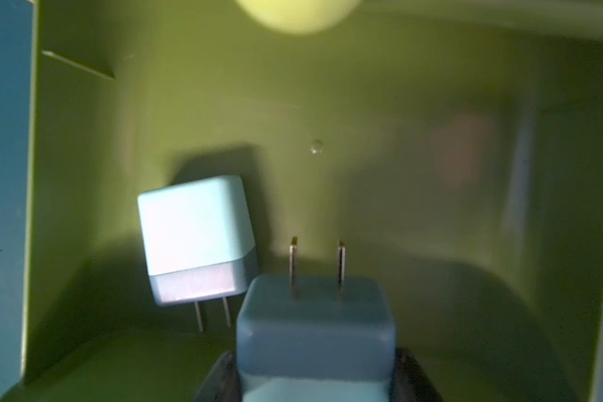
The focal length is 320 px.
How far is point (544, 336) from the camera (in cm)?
12.6
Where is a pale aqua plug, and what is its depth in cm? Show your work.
Pixel: (196, 226)
Opposite edges: (186, 183), (209, 299)
Apparent size = √((209 - 186)² + (299 - 183)²) = 118 px
Physical size ≈ 4.4 cm
Depth = focal length · physical size / apparent size = 320 · 4.4 / 118 = 11.9 cm
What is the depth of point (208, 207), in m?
0.126
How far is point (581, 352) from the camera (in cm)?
11.0
